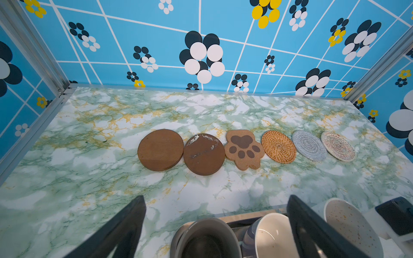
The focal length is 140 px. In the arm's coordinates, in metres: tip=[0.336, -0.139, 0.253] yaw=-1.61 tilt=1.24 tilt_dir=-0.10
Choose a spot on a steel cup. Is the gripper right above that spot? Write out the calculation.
Steel cup: at (205, 237)
Where the gripper would land: (192, 246)
Error right in the image ≈ 0.023 m
Error up in the image ≈ 0.012 m
Image right, in the arm's axes = (cos(yaw), sin(yaw)) = (cos(-1.61), sin(-1.61)) = (-0.039, -0.999)
Image up, in the arm's axes = (-sin(yaw), cos(yaw)) = (0.999, -0.039)
Move = error right * image right + error up * image up = 0.023 * (-0.039, -0.999) + 0.012 * (0.999, -0.039) = (0.011, -0.023) m
Target = tip + move = (0.336, -0.139) + (0.011, -0.023) = (0.347, -0.162) m
Length of the move = sqrt(0.011^2 + (-0.023)^2) = 0.025 m
Lined up (within 0.02 m)? 0.025 >= 0.02, so no
